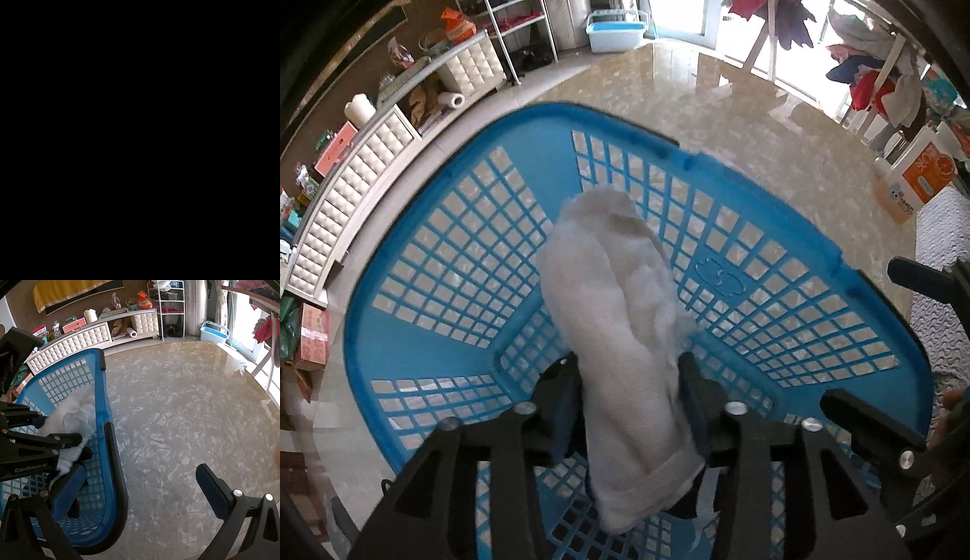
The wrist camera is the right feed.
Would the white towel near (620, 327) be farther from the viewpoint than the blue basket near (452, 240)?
no
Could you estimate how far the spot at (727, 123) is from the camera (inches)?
About 10.5 in.
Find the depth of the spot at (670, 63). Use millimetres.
325 mm.
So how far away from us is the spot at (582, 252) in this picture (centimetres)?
I'd estimate 9.9 cm.
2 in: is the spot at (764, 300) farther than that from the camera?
yes
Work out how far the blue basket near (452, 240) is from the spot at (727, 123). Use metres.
That's roughly 0.319 m.
